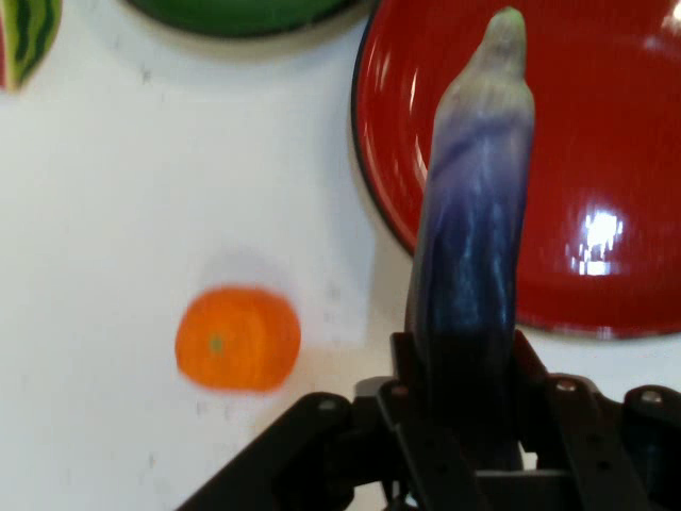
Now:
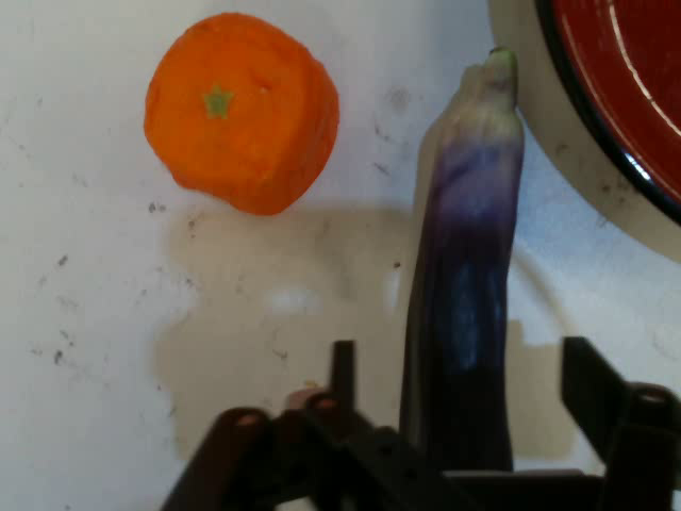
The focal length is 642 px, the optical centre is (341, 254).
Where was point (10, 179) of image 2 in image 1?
[105, 418]
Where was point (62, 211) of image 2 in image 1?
[142, 429]
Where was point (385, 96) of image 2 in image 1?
[325, 294]
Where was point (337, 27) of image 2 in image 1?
[283, 260]
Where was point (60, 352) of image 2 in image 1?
out of view
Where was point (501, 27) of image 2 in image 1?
[383, 231]
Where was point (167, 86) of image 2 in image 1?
[184, 342]
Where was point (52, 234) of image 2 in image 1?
[140, 446]
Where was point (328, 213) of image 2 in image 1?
[310, 380]
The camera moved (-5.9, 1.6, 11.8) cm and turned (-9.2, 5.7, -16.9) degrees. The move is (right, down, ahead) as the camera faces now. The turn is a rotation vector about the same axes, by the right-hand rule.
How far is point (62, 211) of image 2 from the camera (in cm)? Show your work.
Match in image 1: (142, 429)
Lens distortion: small
Without the rotation = (142, 429) rotated by (9.2, -5.7, 16.9) degrees = (47, 253)
Disparity in y = 253 - 211 = 42 px
Pixels from centre = 253 - 254 = -1 px
Depth = (focal length * move down - pixels from centre * move ahead) / disparity = (642 * 1.6 - (-1) * 11.8) / 42 = (1027.2 - (-11.8)) / 42 = 1039 / 42 = 24.7 cm
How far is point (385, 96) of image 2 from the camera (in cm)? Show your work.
Match in image 1: (325, 294)
Lens distortion: small
Without the rotation = (325, 294) rotated by (9.2, -5.7, 16.9) degrees = (265, 176)
Disparity in x = 265 - 385 = -120 px
Pixels from centre = 265 - 341 = -76 px
Depth = (focal length * move right - pixels from centre * move ahead) / disparity = (642 * (-5.9) - (-76) * 11.8) / (-120) = (-3787.8 - (-896.8)) / (-120) = -2891 / (-120) = 24.1 cm
